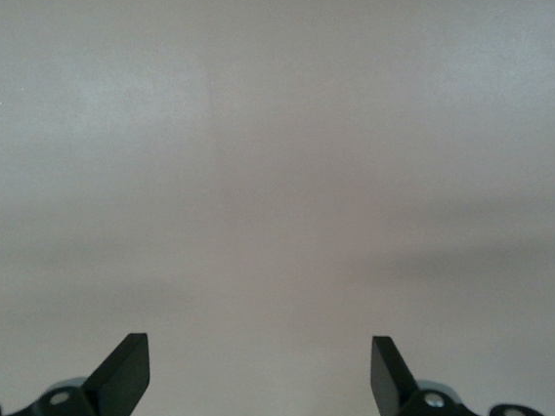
Q1. Camera-to-spot at pixel x=394, y=408 range?
A1. 4.6 inches

Q2. Camera-to-spot at pixel x=298, y=169 range?
A2. 20.9 inches

Q3. Camera-to-spot at pixel x=209, y=48 range?
A3. 19.9 inches

Q4. Camera-to-spot at pixel x=204, y=308 range?
A4. 22.8 inches

Q5. Camera-to-spot at pixel x=546, y=42 range?
A5. 18.9 inches

